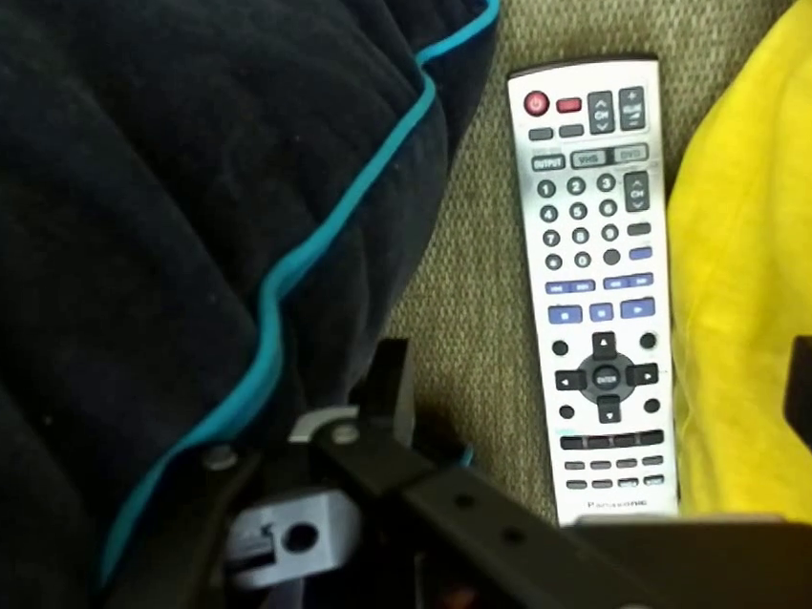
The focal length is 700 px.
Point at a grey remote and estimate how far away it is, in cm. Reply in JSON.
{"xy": [584, 104], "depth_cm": 23.5}
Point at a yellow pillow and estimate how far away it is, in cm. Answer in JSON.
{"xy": [792, 197], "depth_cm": 19.7}
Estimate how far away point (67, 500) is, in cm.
9.1
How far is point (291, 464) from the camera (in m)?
0.115
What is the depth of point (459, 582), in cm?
8.4
